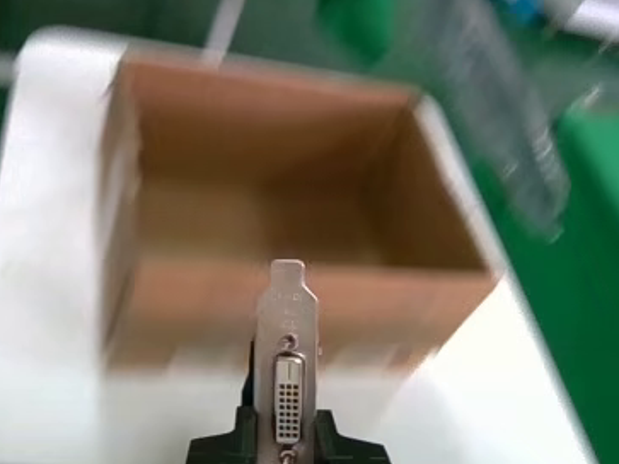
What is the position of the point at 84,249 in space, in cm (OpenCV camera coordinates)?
(-22.2, 1.8, 64.5)

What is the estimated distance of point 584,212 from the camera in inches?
44.75

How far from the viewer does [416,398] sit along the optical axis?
2.211 feet

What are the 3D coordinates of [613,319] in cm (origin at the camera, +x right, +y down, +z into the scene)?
(45.8, 13.1, 106.8)

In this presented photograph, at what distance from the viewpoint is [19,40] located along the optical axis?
5.872 feet

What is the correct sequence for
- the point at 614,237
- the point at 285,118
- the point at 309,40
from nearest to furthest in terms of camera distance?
the point at 285,118
the point at 614,237
the point at 309,40

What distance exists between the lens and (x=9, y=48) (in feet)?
5.756

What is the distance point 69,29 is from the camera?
189.7cm

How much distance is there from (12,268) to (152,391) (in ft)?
0.574

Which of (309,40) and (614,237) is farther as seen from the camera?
(309,40)

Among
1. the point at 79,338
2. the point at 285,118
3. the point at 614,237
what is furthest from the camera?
the point at 614,237

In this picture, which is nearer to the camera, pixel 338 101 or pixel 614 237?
pixel 338 101

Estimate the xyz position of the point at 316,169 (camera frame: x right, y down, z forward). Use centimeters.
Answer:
(0.7, -7.2, 76.6)

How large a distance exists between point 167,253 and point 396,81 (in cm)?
186.3

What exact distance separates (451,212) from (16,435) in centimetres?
42.4

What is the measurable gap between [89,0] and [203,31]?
377 millimetres

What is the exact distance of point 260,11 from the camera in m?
2.322

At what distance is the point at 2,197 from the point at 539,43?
2796 millimetres

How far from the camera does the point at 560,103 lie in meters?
2.695

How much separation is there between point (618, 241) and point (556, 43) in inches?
88.08

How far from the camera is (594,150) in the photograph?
3.748 feet

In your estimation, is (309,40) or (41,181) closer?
(41,181)

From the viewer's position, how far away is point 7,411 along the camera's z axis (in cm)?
52.4
